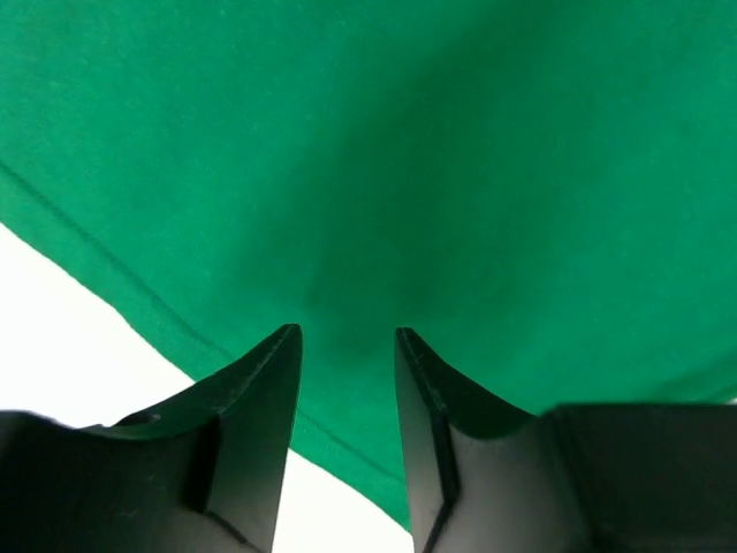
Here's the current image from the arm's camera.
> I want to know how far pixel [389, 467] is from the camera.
20.8 cm
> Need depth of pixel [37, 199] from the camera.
15.6 cm
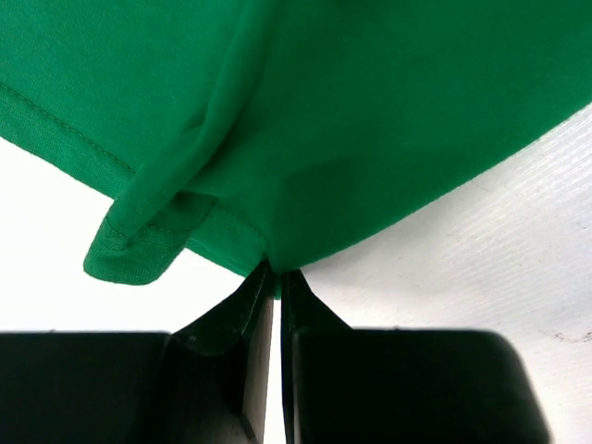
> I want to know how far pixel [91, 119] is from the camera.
11.7 cm
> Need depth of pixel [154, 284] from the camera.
17.4 cm
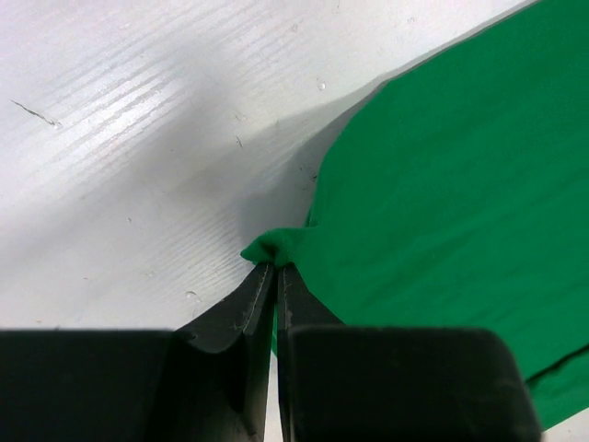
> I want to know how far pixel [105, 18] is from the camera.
15.1 cm
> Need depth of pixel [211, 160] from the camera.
18.2 cm
